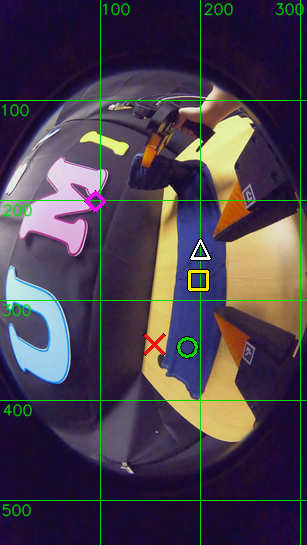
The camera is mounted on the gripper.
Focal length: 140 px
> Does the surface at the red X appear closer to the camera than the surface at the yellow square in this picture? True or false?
False
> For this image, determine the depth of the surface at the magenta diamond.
31.8 centimeters
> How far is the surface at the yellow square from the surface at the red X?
29.8 centimeters
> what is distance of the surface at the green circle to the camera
32.6 centimeters
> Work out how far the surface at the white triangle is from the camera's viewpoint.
35.3 centimeters
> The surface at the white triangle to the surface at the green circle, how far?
27.3 centimeters
